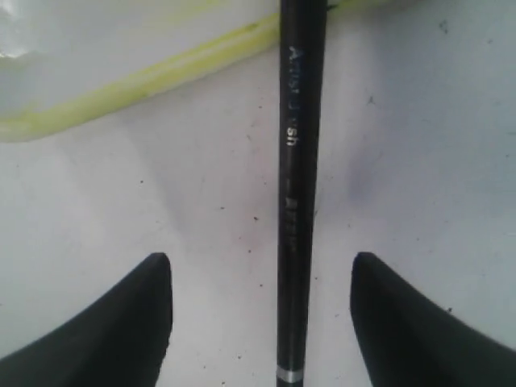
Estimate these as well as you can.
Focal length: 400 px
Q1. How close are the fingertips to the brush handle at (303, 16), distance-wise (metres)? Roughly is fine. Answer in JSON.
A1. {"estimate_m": 0.07}

